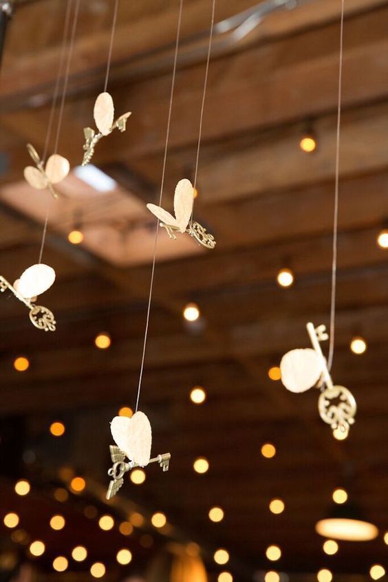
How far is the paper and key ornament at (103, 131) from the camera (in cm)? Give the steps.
Edges: (110, 95), (82, 166)
True span ≈ 14.0 cm
Span in the image = √((110 − 82)² + (166 − 95)²) = 76 px
Focal length ≈ 910 px
Distance from the camera = focal length × true span ÷ span in the image = 910 × 14.0 ÷ 76 = 167.6 cm
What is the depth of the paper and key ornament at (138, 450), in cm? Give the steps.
Edges: (114, 417), (113, 496)
True span ≈ 11.9 cm
Span in the image = √((114 − 113)² + (496 − 417)²) = 79 px
Distance from the camera = focal length × true span ÷ span in the image = 910 × 11.9 ÷ 79 = 137.1 cm
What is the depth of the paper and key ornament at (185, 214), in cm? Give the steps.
Edges: (174, 190), (215, 246)
True span ≈ 11.1 cm
Span in the image = √((215 − 174)² + (246 − 190)²) = 69 px
Distance from the camera = focal length × true span ÷ span in the image = 910 × 11.1 ÷ 69 = 146.4 cm
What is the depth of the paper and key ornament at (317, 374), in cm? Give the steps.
Edges: (306, 325), (349, 431)
True span ≈ 15.8 cm
Span in the image = √((349 − 306)² + (431 − 325)²) = 114 px
Distance from the camera = focal length × true span ÷ span in the image = 910 × 15.8 ÷ 114 = 126.1 cm
